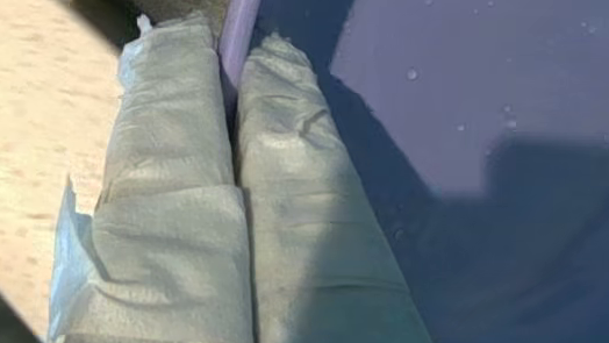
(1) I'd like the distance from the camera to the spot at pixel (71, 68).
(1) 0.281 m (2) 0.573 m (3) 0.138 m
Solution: 1
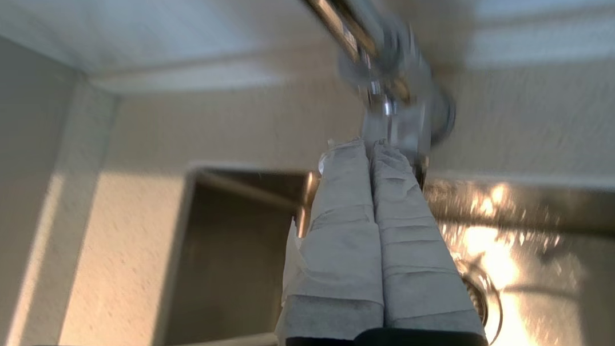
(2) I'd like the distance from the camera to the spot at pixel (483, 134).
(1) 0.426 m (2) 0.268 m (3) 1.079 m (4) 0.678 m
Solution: 2
